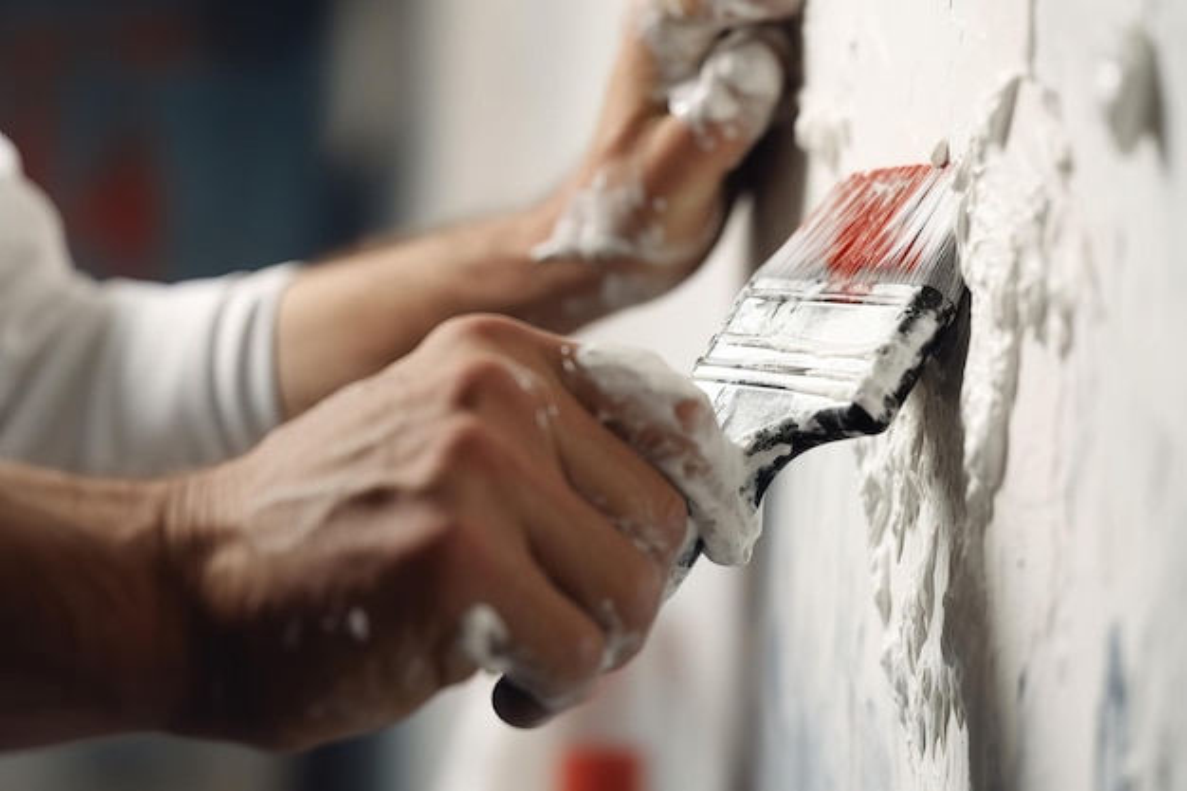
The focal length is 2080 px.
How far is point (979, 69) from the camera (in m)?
0.59
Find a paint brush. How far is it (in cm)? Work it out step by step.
Pixel: (837, 321)
Endpoints: (681, 564), (950, 165)
Span in the image = sqrt((950 - 681)^2 + (564 - 165)^2) = 481 px
Real span ≈ 14.0 cm
Depth = focal length * real span / span in the image = 2080 * 14.0 / 481 = 60.5 cm
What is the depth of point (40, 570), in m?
0.55
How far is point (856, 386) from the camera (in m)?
0.57
